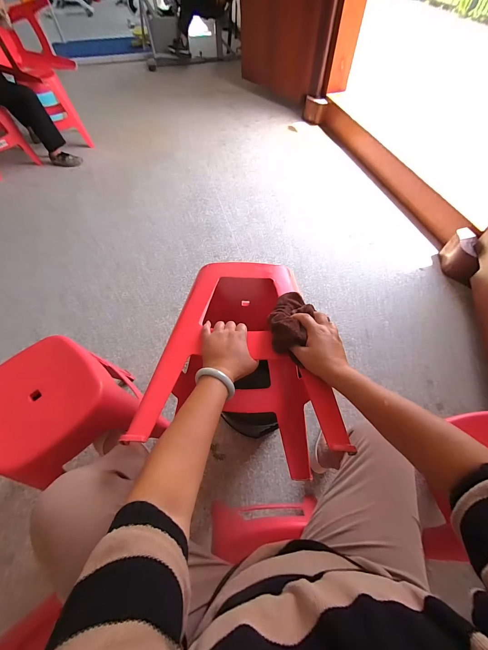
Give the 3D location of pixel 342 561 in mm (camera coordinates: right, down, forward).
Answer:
(128, 307, 352)

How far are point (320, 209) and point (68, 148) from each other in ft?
6.363

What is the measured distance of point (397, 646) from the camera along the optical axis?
0.192 metres

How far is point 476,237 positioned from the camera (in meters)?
1.470

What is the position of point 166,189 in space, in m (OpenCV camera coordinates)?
(-0.552, -0.972, 1.942)

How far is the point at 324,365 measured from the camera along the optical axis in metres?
0.458

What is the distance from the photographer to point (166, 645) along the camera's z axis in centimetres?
20.4

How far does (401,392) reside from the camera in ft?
3.856

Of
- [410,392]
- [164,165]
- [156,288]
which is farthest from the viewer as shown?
[164,165]

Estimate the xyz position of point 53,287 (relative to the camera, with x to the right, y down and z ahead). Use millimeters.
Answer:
(-1070, -211, 1524)

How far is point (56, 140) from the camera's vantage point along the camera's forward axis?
6.550ft

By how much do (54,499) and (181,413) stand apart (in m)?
0.218

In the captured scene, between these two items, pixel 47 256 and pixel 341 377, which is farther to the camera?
pixel 47 256

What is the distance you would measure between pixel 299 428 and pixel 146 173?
2126 millimetres

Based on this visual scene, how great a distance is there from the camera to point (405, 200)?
73.71 inches

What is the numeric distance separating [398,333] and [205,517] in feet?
3.779

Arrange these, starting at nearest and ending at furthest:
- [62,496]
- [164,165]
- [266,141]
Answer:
[62,496] → [164,165] → [266,141]

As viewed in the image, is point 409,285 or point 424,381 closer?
point 424,381

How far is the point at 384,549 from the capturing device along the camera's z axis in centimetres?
44.1

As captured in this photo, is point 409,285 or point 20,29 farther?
point 20,29

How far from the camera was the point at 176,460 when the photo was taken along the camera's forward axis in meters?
0.335

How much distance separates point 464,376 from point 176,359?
1.301m

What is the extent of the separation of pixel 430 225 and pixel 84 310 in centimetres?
211.7
